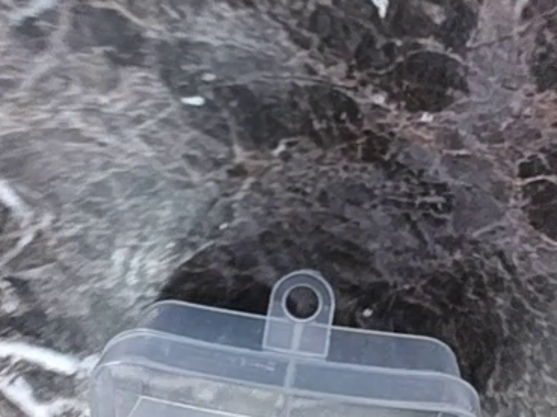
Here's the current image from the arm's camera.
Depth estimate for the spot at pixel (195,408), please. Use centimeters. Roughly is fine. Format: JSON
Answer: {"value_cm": 8}
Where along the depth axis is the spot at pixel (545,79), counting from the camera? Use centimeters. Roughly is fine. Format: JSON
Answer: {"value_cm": 8}
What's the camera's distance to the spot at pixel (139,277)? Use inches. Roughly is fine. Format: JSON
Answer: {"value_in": 4}
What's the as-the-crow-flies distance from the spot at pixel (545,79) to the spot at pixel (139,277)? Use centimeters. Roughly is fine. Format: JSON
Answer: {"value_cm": 8}
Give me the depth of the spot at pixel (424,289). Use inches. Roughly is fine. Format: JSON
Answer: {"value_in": 4}
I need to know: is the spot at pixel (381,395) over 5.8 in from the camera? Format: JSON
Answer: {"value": false}
